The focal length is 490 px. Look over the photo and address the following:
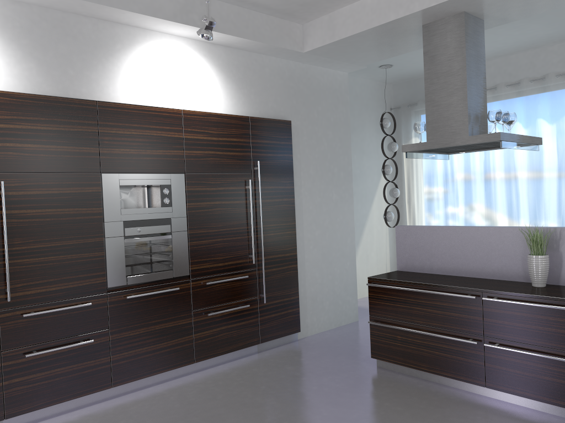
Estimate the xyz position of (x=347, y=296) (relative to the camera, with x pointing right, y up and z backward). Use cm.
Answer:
(83, -107, -621)

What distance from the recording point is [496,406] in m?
3.65

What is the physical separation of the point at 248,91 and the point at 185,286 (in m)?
2.13

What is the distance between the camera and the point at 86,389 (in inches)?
155

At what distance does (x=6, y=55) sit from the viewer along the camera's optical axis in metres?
3.65

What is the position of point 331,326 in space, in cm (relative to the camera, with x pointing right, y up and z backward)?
(60, -142, -599)

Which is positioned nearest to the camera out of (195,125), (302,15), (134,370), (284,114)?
(134,370)

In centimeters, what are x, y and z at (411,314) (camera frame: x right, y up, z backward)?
(111, -90, -423)

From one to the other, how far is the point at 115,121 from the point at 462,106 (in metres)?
3.03

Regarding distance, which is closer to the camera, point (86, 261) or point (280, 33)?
point (86, 261)

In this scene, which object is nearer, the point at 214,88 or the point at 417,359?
the point at 417,359

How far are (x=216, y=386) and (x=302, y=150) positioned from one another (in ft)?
9.09

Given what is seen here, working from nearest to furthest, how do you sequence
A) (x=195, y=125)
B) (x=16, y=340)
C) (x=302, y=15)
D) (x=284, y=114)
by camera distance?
1. (x=16, y=340)
2. (x=195, y=125)
3. (x=302, y=15)
4. (x=284, y=114)

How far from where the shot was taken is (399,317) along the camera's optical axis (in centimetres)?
432

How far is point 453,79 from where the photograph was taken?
441 centimetres

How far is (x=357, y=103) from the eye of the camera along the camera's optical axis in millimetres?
7741

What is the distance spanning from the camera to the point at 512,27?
5.71 meters

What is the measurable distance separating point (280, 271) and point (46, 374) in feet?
8.13

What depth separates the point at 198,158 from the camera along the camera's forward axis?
469cm

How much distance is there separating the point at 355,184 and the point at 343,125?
5.47 ft

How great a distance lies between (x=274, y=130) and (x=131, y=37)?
1743 mm

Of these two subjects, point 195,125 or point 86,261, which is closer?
point 86,261

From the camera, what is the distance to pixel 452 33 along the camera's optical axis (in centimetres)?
440
